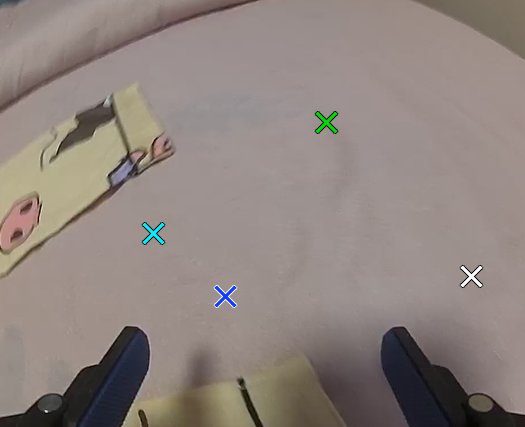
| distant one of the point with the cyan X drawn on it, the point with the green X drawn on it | the point with the green X drawn on it |
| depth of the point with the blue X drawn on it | 0.161 m |
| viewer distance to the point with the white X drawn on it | 0.147 m |
